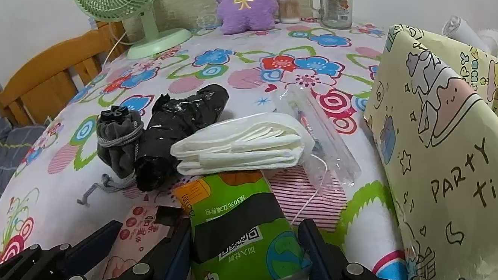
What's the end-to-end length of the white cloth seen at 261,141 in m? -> 0.083 m
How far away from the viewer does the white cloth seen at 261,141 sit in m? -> 0.125 m
